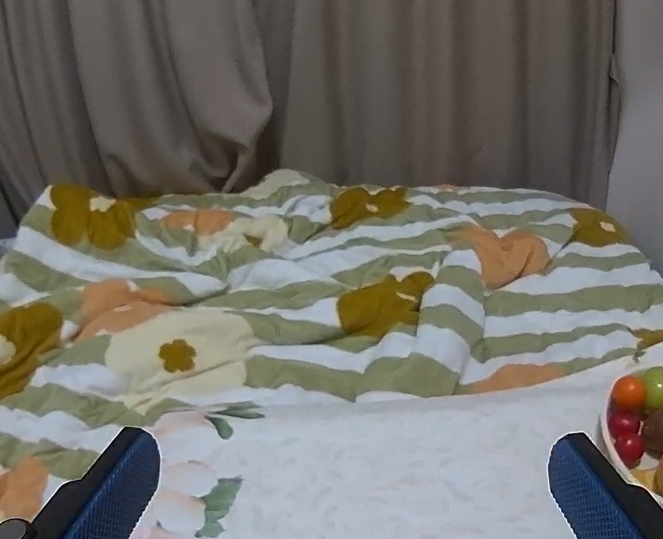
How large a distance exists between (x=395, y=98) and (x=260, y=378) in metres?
0.98

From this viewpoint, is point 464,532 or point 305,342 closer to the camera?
point 464,532

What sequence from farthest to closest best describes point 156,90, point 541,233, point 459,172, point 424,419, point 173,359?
point 459,172 → point 156,90 → point 541,233 → point 173,359 → point 424,419

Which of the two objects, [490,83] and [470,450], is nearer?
[470,450]

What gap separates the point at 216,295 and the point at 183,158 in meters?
0.58

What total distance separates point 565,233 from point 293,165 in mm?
848

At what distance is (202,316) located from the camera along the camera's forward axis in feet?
2.72

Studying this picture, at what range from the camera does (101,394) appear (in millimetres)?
727

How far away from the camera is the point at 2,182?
131.2 cm

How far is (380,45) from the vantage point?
126.9 cm

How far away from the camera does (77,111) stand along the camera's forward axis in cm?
125.3

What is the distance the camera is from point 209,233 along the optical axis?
109.8 cm

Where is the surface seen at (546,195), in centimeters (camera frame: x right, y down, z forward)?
(66.3, -23.9, 132.8)

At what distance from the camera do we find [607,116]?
1.23 meters

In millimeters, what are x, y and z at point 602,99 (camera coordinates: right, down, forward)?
(833, -548, 1208)

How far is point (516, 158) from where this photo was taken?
4.796ft

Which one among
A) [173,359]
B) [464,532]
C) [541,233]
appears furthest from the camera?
[541,233]

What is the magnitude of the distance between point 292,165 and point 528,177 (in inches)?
32.27

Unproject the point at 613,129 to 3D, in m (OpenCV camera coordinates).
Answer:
(0.889, -0.464, 1.242)

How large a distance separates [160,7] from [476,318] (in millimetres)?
1159

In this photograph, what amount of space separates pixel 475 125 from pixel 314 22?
0.60 m

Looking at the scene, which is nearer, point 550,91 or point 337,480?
point 337,480

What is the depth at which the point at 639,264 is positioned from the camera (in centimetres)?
92.2
